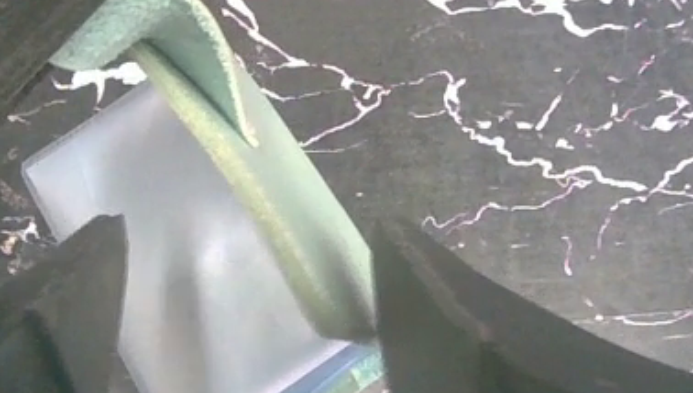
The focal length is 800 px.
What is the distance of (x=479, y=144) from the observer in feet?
0.942

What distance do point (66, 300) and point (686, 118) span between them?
26.7cm

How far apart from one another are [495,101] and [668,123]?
0.066m

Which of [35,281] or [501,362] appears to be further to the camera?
[35,281]

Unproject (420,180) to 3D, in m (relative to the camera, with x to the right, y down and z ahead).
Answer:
(0.025, -0.006, 0.278)

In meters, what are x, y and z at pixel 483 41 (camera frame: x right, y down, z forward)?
(0.050, -0.058, 0.300)

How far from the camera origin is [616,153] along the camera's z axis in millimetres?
298

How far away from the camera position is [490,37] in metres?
0.301

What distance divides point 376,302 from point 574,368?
0.058m

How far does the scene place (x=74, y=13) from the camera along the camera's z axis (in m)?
0.097

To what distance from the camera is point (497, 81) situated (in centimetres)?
29.6

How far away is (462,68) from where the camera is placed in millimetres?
294

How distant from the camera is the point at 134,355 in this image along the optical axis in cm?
23.5

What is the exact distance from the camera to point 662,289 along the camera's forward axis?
286 millimetres

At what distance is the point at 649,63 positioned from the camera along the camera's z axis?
1.027ft

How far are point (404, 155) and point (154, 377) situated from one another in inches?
4.38

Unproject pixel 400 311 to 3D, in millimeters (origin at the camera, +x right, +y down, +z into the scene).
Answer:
(7, 16, 114)

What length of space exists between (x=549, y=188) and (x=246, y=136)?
0.179 metres

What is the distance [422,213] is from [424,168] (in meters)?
0.016
